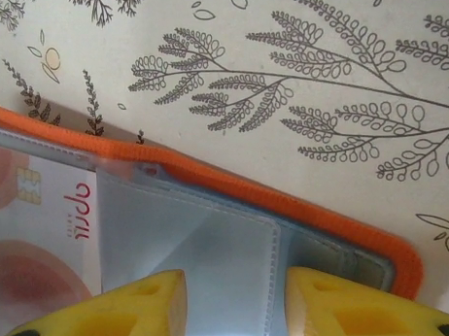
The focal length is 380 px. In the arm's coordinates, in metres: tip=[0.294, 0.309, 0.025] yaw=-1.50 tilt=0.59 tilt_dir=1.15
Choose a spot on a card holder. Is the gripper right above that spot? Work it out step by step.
Card holder: at (306, 206)
Going straight down, the gripper lands at: (242, 280)
Offset right in the picture ≈ 0.013 m
Offset up in the picture ≈ 0.020 m
Picture right, in the arm's axes = (cos(yaw), sin(yaw)) = (cos(-1.50), sin(-1.50)) = (0.071, -0.997)
Picture up, in the arm's axes = (-sin(yaw), cos(yaw)) = (0.997, 0.071)
Move = offset right * picture right + offset up * picture up = 0.013 * (0.071, -0.997) + 0.020 * (0.997, 0.071) = (0.021, -0.012) m
New position = tip + move = (0.294, 0.309) + (0.021, -0.012) = (0.315, 0.297) m
Length of the move = sqrt(0.021^2 + (-0.012)^2) = 0.024 m
Lined up (within 0.02 m)? 0.024 >= 0.02, so no
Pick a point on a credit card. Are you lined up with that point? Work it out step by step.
Credit card: at (25, 231)
Going straight down, the gripper lands at: (242, 280)
Offset right in the picture ≈ -0.073 m
Offset up in the picture ≈ 0.003 m
Picture right, in the arm's axes = (cos(yaw), sin(yaw)) = (cos(-1.50), sin(-1.50)) = (0.071, -0.997)
Picture up, in the arm's axes = (-sin(yaw), cos(yaw)) = (0.997, 0.071)
Move = offset right * picture right + offset up * picture up = -0.073 * (0.071, -0.997) + 0.003 * (0.997, 0.071) = (-0.002, 0.073) m
New position = tip + move = (0.294, 0.309) + (-0.002, 0.073) = (0.292, 0.382) m
Length of the move = sqrt((-0.002)^2 + 0.073^2) = 0.073 m
Lined up (within 0.02 m)? 0.073 >= 0.02, so no
